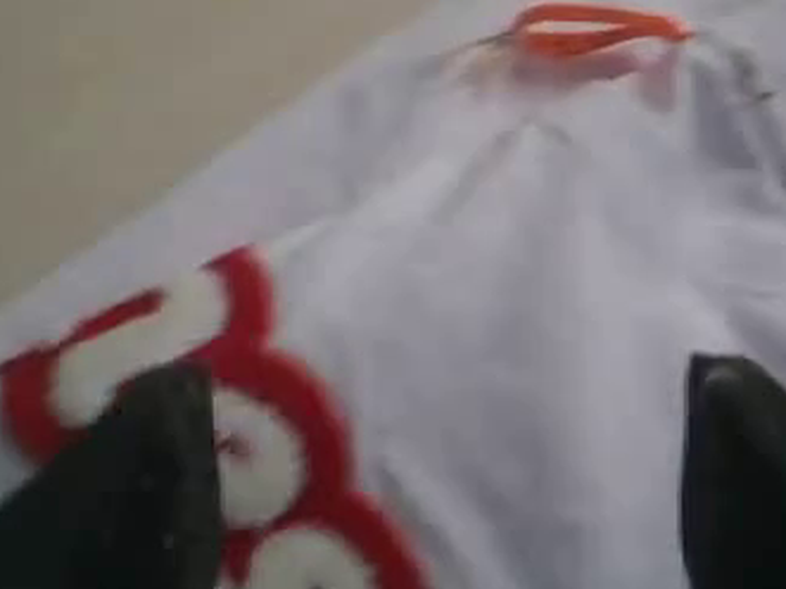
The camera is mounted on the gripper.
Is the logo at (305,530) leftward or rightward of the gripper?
left
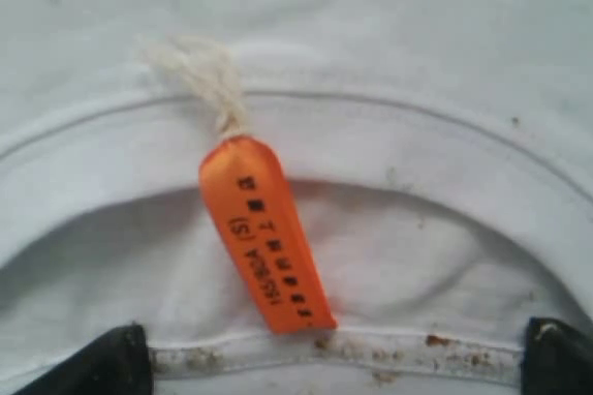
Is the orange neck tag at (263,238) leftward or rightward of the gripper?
left
